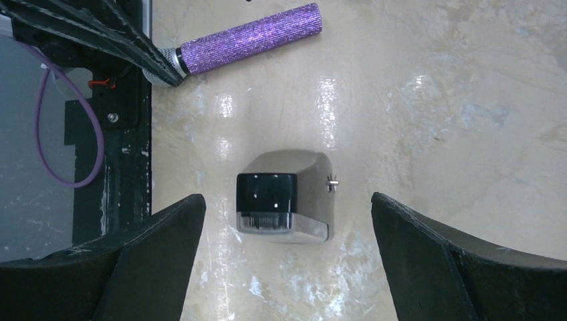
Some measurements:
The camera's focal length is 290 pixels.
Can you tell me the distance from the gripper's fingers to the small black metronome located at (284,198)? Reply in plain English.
Distance from the fingertips to the small black metronome located at (284,198): 28 mm.
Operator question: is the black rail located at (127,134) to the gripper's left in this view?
yes
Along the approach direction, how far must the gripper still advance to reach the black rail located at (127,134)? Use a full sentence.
Along the tool axis, the black rail located at (127,134) sits beyond the tool tip by 228 mm.
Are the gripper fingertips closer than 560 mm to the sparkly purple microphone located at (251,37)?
yes
